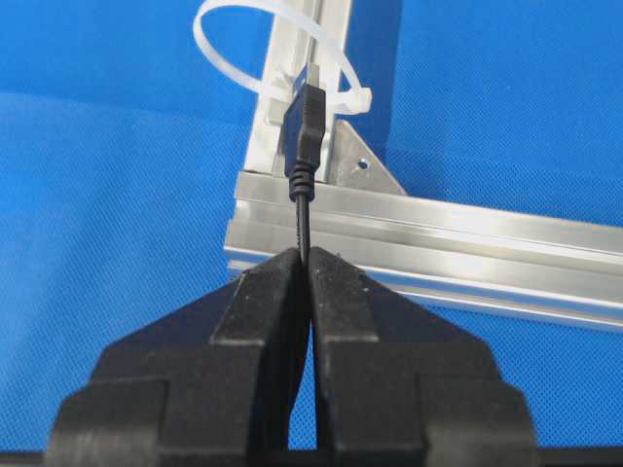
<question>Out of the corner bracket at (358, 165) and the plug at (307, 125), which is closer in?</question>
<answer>It's the plug.</answer>
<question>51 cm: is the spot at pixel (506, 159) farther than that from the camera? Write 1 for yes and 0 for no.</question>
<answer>0</answer>
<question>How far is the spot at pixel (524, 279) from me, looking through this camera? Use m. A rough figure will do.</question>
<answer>About 0.22 m from the camera.</answer>
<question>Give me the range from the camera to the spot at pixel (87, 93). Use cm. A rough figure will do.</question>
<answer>Around 27 cm.</answer>
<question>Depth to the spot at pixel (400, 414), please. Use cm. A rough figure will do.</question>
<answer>Estimated at 7 cm.</answer>
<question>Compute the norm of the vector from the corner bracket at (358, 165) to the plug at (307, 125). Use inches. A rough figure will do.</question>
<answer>Approximately 3 in.</answer>
